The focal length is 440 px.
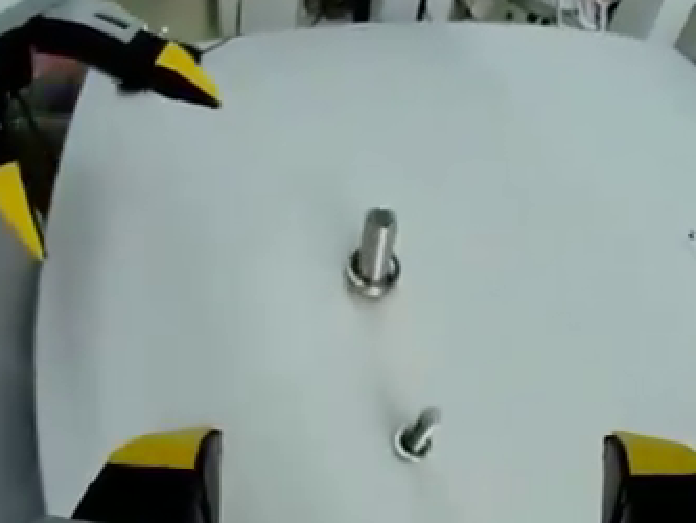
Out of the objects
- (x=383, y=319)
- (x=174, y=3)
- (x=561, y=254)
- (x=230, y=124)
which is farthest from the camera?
(x=174, y=3)

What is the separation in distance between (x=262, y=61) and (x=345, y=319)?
361 mm

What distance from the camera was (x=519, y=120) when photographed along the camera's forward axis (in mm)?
447

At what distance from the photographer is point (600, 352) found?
0.276 metres

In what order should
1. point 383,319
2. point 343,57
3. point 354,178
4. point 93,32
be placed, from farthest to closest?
point 343,57 > point 354,178 > point 383,319 > point 93,32

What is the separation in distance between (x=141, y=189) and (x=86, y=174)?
0.234 ft

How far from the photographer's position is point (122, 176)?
0.360m

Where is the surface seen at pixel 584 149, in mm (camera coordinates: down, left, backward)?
(-122, -257, -425)

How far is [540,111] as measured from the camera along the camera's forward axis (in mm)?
465

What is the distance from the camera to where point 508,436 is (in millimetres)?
240

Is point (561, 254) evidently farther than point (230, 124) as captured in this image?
No

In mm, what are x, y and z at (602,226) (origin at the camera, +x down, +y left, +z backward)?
(-30, -230, -354)

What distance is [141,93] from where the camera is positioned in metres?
0.447

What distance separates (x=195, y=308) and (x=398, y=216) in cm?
16.8

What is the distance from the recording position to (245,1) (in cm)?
175.4

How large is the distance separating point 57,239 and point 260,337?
20.3cm

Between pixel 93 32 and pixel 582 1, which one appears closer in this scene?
pixel 93 32

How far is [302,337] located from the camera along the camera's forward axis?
27.8cm

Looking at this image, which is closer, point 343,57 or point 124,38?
point 124,38

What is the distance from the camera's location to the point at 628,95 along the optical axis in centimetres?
52.9

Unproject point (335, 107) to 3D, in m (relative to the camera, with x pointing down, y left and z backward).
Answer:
(-0.157, 0.015, -0.435)

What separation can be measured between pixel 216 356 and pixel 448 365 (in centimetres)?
14.6

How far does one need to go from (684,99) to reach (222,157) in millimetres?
736
